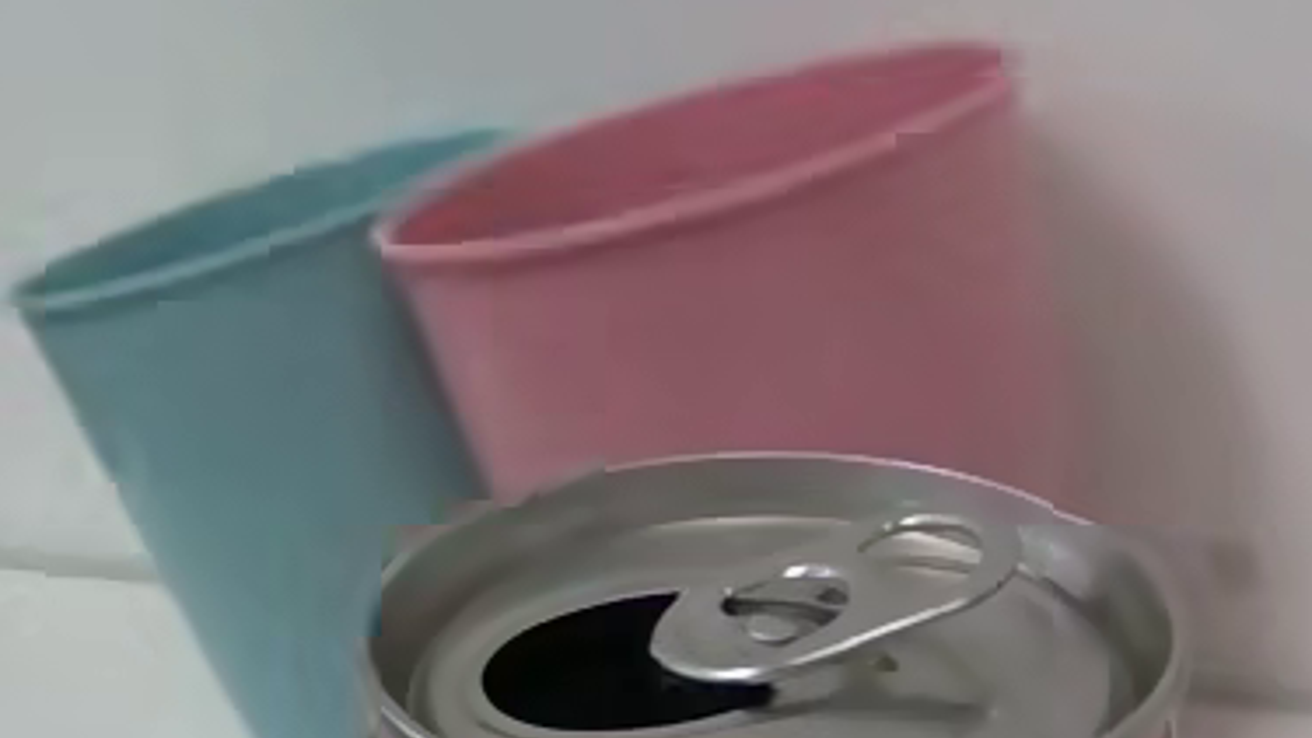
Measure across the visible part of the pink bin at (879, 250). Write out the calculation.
Actual size ≈ 14.4 cm
Opposite edges: (435, 357), (1040, 262)
Size in the image = √((1040 − 435)² + (357 − 262)²) = 612 px
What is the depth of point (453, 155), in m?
0.484
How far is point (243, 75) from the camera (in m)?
0.545
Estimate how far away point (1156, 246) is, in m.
0.385
